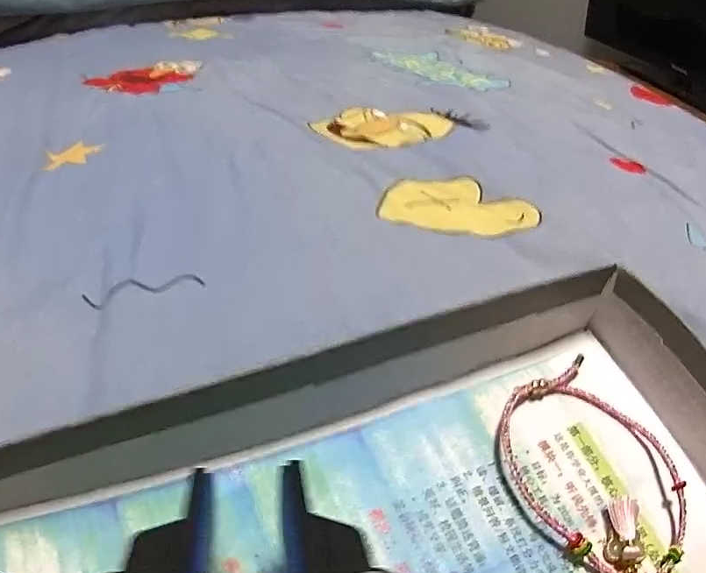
how far is it the spot at pixel (417, 1) to the spot at pixel (226, 279)
In centimetres, please.
Answer: 99
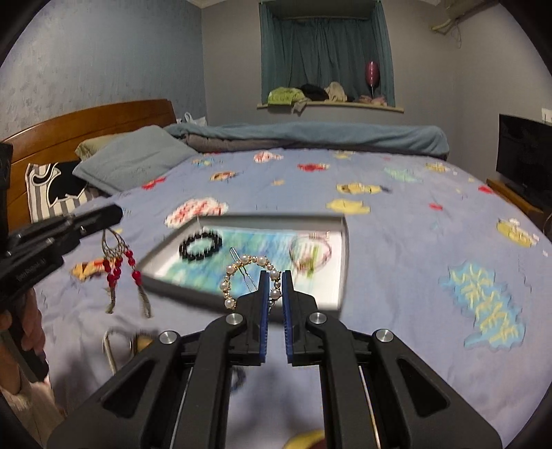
how far is it the spot at pixel (330, 277) to the spot at pixel (413, 304)
In centimetres, please.
Answer: 11
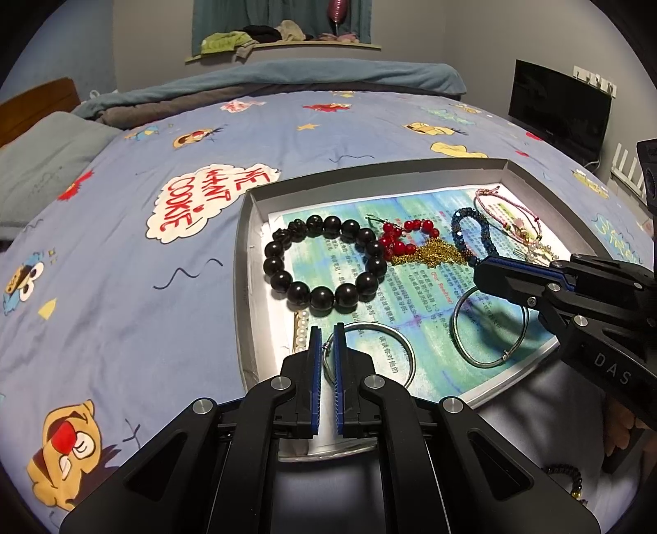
how far is it the spot at pixel (248, 184) to the spot at pixel (148, 400)
In centimetres, please.
Answer: 23
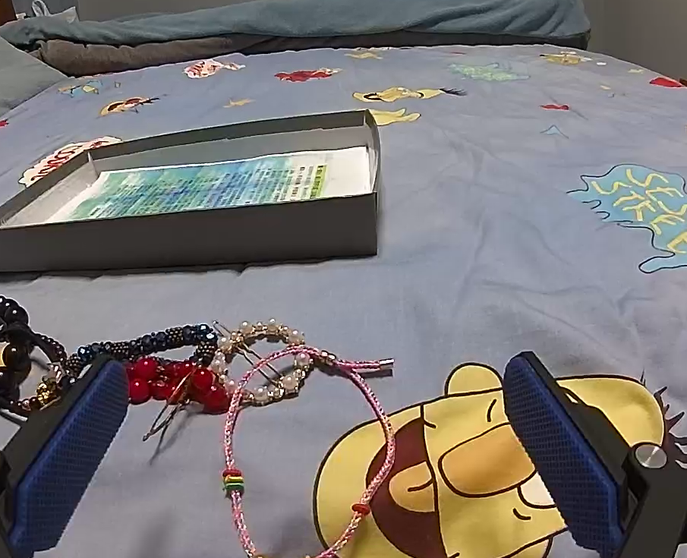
how far is it the spot at pixel (313, 148) to the spot at pixel (584, 88)
In centimetres, please.
Answer: 49
